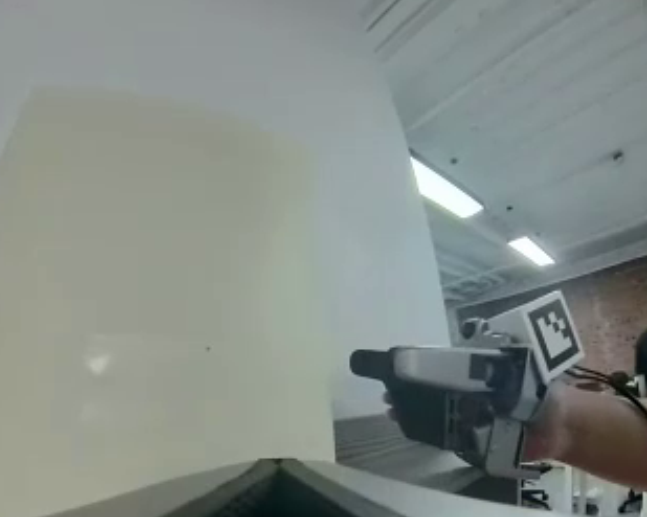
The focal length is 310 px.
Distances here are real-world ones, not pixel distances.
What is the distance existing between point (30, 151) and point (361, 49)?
2.932ft

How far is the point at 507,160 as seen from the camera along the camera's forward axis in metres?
2.53

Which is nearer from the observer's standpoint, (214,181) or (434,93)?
(214,181)

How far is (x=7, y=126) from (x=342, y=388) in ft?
1.58

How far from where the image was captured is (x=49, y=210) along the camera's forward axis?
0.15m

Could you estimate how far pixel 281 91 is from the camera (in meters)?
0.51

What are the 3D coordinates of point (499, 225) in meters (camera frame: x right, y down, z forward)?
(2.116, -0.430, 3.679)

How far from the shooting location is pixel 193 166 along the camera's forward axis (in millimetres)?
224

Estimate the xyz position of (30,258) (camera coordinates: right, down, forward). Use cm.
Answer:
(-16.6, -0.5, 13.6)

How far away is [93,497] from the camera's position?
0.372 feet

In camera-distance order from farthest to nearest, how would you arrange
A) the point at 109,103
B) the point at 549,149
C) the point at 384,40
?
the point at 549,149 → the point at 384,40 → the point at 109,103

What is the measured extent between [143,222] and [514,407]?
12.53 inches

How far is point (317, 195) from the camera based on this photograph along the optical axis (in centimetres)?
46.0

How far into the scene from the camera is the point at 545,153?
2441mm

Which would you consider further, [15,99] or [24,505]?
[15,99]

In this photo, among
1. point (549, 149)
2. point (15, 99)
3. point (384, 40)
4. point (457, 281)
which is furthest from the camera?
point (457, 281)

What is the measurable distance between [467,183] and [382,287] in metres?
2.76

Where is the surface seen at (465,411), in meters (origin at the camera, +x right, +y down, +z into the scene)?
(0.125, 0.126, 0.245)

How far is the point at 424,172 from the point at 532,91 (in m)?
0.98

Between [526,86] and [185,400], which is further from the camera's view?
[526,86]

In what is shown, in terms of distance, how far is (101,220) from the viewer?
0.17 meters

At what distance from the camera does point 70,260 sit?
0.15 metres

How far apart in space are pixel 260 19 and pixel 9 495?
2.591 feet
